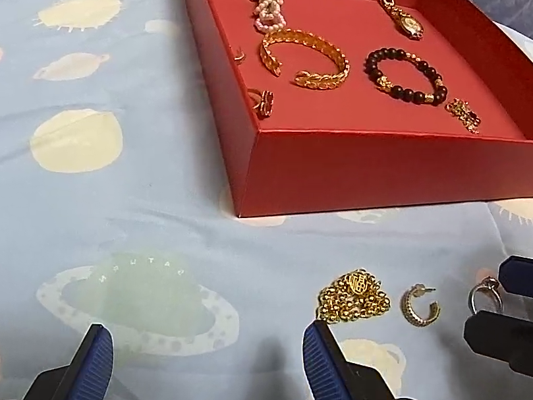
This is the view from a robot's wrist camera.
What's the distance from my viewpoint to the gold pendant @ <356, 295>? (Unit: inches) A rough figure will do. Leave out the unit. 6
